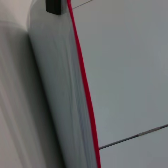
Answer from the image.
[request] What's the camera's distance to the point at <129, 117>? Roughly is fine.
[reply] Roughly 16 inches from the viewpoint.
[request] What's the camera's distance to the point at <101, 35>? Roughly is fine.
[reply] Roughly 20 inches from the viewpoint.
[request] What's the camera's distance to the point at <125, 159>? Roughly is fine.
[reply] Roughly 16 inches from the viewpoint.
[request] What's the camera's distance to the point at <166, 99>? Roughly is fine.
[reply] Roughly 16 inches from the viewpoint.
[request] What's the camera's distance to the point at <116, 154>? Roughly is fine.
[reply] Roughly 16 inches from the viewpoint.
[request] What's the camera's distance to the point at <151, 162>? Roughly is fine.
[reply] Roughly 17 inches from the viewpoint.
